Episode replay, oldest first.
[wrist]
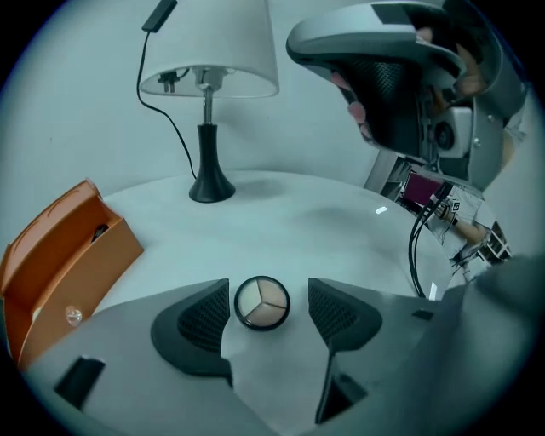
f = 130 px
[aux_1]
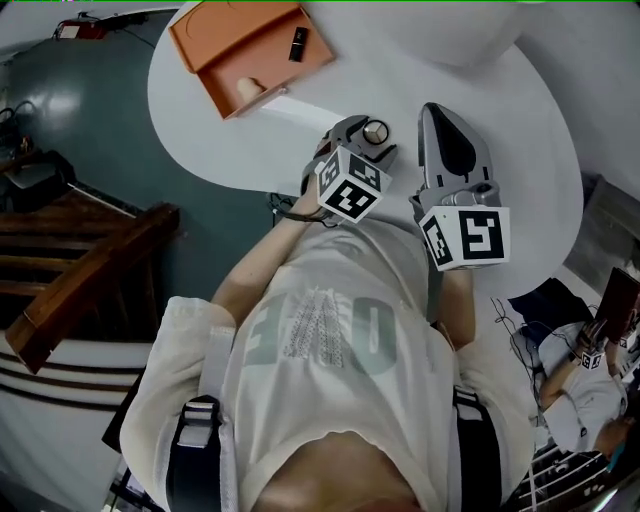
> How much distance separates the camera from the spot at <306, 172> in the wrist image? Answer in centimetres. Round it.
49
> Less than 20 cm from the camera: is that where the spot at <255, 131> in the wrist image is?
no
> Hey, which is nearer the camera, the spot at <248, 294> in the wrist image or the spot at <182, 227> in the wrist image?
spot at <248, 294> in the wrist image
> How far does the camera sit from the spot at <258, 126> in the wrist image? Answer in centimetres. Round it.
32
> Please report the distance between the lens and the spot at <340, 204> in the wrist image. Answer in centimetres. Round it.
30
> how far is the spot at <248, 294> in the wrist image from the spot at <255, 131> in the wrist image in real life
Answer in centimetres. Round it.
39
